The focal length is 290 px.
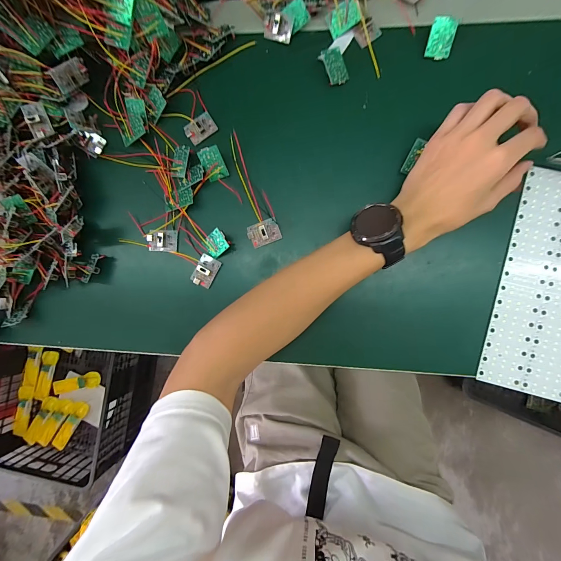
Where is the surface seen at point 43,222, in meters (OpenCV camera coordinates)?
(-0.304, -0.074, 0.376)

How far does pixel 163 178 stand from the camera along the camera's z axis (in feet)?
1.17

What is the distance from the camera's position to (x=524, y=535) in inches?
40.39

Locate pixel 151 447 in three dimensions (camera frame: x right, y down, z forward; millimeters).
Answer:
(-100, 129, 227)

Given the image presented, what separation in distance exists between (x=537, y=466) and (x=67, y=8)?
160.3 centimetres

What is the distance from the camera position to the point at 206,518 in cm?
21.4

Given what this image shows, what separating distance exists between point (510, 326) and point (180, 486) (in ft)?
1.15

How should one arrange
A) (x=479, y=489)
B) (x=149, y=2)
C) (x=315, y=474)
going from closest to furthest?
(x=149, y=2), (x=315, y=474), (x=479, y=489)

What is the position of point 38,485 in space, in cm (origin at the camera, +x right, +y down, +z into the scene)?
(-98.6, 83.7, 119.7)

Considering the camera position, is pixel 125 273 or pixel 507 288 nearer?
pixel 507 288

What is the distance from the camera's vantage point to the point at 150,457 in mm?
220

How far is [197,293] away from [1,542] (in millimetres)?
1708

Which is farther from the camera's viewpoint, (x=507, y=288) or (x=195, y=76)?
(x=195, y=76)

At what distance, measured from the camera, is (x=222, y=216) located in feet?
1.16

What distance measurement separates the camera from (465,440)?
1022mm

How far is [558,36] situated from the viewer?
12.89 inches

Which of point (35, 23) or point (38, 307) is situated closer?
point (35, 23)

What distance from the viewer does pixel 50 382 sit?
1.02 metres

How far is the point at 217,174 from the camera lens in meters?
0.35

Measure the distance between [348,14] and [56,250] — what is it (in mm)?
447

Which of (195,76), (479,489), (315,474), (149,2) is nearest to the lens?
(149,2)

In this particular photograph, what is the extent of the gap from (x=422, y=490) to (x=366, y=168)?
1.480 ft

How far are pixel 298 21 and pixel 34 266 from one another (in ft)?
1.43
